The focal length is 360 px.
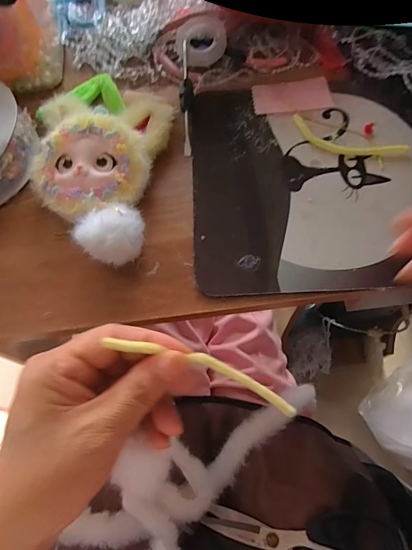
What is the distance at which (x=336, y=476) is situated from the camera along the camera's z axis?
363mm

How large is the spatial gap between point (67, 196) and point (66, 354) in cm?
14.3

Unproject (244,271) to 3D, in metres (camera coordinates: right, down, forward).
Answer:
(0.029, -0.002, 0.268)

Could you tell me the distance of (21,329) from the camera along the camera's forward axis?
0.860 feet

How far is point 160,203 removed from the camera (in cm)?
29.9

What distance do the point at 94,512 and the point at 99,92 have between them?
1.309ft

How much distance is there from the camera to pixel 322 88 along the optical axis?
1.113ft

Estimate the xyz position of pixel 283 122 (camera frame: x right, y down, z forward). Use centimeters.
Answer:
(7.1, -14.0, 32.6)

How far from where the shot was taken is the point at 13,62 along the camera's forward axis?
35.5cm

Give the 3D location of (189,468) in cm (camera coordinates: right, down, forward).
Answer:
(-1.6, 18.8, 34.6)

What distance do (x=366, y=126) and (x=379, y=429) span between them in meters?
0.66

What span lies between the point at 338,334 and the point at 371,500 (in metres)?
0.53

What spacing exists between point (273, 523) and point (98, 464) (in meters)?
0.25

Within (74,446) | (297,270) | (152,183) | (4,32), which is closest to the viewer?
(74,446)

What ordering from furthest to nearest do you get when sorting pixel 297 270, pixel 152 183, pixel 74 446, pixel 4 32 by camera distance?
pixel 4 32, pixel 152 183, pixel 297 270, pixel 74 446

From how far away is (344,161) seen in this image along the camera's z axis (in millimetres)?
305

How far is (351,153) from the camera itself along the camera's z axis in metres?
0.31

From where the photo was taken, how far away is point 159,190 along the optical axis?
0.30 m

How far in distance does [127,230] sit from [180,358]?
0.352ft

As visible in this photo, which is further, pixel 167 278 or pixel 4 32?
pixel 4 32

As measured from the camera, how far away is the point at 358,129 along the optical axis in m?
0.31

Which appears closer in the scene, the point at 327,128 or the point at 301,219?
the point at 301,219
